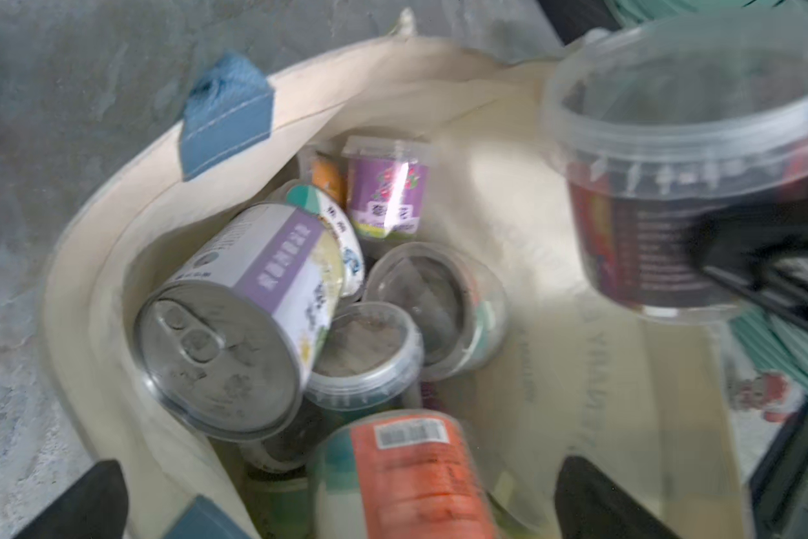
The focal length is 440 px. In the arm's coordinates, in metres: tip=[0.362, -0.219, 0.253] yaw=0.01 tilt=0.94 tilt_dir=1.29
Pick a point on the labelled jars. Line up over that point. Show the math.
Labelled jars: pixel (238, 315)
Where the gripper would land: (213, 446)
Gap right in the image ≈ -0.014 m (measured in the arm's xy plane; from this camera angle, the point appears right of the landing spot)
Gap up in the image ≈ 0.048 m
Image right, in the arm's axes = (cos(yaw), sin(yaw)) = (cos(0.01), sin(0.01)) = (1.000, 0.010)
Image up, in the arm's axes = (-sin(yaw), cos(yaw)) = (-0.010, 1.000)
Move = gap right · image right + gap up · image up = -0.014 · (1.000, 0.010) + 0.048 · (-0.010, 1.000) = (-0.014, 0.048) m
Goal = tip + move = (0.362, -0.219) + (-0.014, 0.048) = (0.348, -0.171) m
Length of the move = √((-0.014)² + 0.048²) = 0.050 m
Lined up already (within 0.02 m)? 0.050 ≥ 0.02, so no
